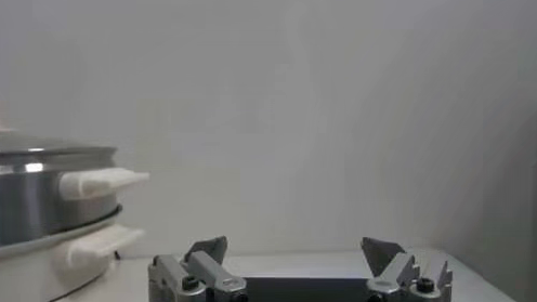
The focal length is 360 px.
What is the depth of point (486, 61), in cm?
68.0
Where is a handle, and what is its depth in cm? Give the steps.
Position in the image: (88, 249)
Edge pixels: (56, 262), (141, 229)
Size in pixels = sqrt((141 - 56)**2 + (262 - 229)**2) = 91 px
Actual size ~ 8.4 cm
Distance = focal length * actual size / size in pixels = 360 * 8.4 / 91 = 33.2 cm
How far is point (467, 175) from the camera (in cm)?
69.6
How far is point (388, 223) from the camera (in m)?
0.699
